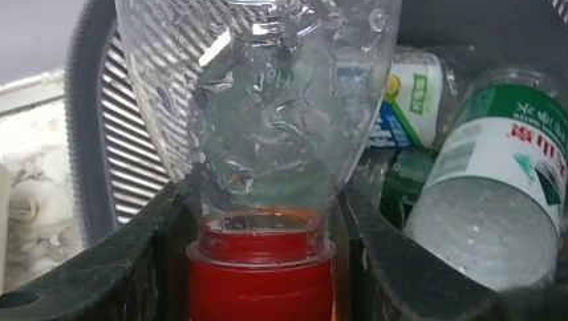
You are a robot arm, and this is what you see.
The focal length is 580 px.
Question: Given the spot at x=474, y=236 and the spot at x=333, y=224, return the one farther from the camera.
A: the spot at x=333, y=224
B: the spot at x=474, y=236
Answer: B

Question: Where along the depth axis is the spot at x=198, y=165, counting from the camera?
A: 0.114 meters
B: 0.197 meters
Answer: A

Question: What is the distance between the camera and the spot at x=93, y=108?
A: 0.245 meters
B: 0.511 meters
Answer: A

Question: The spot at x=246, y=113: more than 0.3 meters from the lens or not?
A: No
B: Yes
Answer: A

